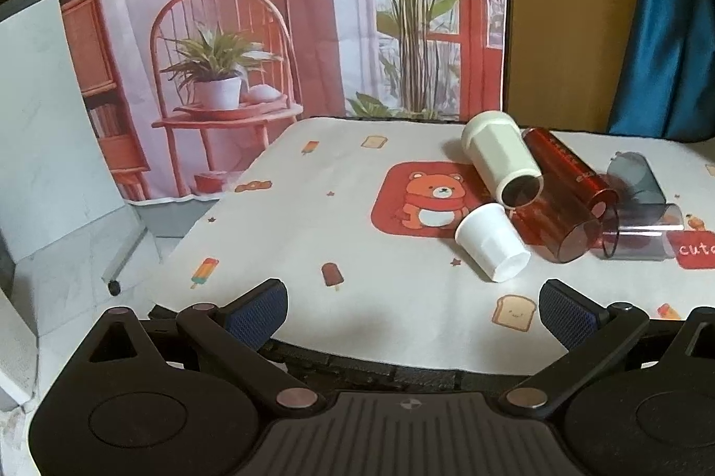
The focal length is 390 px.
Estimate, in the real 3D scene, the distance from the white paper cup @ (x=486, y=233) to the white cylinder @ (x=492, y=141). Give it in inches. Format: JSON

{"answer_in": 6.6}

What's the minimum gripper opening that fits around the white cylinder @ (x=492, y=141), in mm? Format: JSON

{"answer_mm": 74}

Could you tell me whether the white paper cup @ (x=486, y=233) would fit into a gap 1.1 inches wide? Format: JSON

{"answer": false}

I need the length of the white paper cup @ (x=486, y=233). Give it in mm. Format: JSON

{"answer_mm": 83}

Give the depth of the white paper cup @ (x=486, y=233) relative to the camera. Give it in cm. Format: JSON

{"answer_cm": 39.7}

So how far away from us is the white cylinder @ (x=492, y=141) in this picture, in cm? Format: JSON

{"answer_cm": 51.7}

